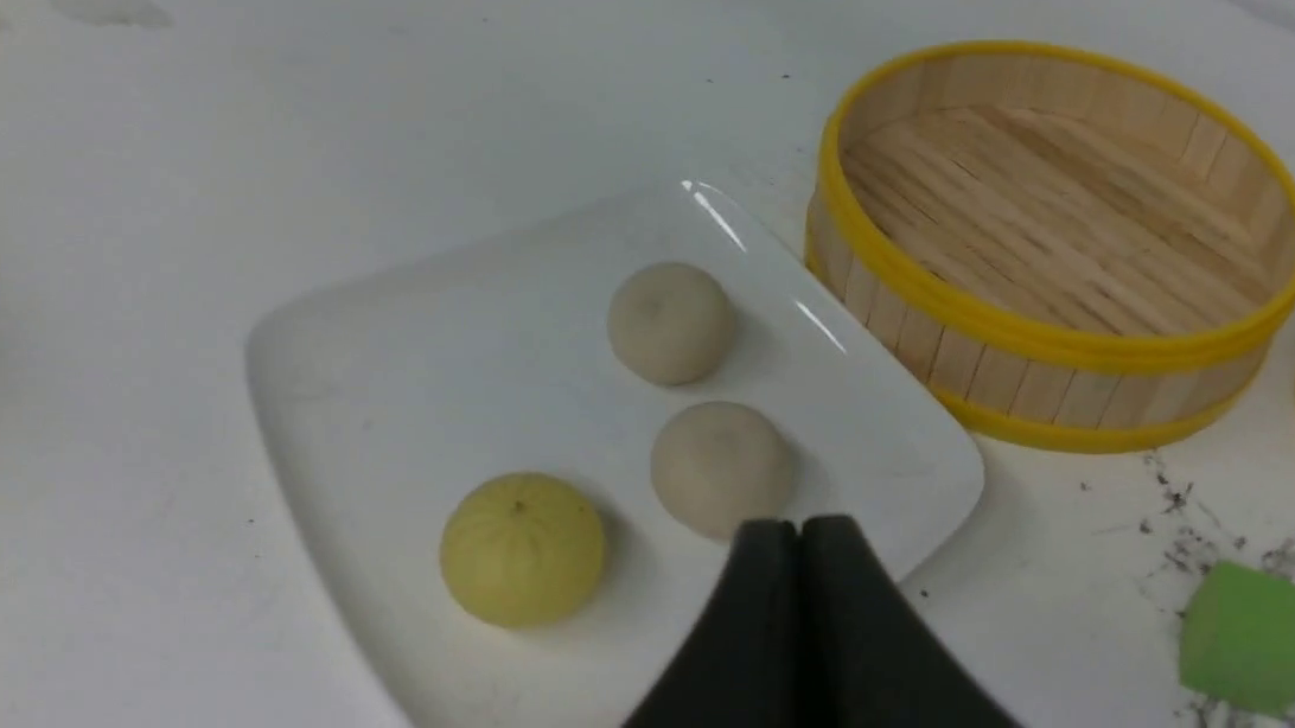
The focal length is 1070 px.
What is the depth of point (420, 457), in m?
0.43
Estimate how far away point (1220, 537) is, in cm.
44.4
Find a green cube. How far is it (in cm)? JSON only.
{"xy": [1248, 661], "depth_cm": 37.4}
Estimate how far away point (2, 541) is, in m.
0.40
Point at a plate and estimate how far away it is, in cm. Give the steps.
Pixel: (441, 380)
Edges: (324, 580), (846, 311)
Size in pixels = sqrt((846 - 324)**2 + (580 - 311)**2) = 587 px
Real size ~ 24.1 cm
Distance from the camera = focal length * real size / size in pixels = 1070 * 24.1 / 587 = 43.9 cm
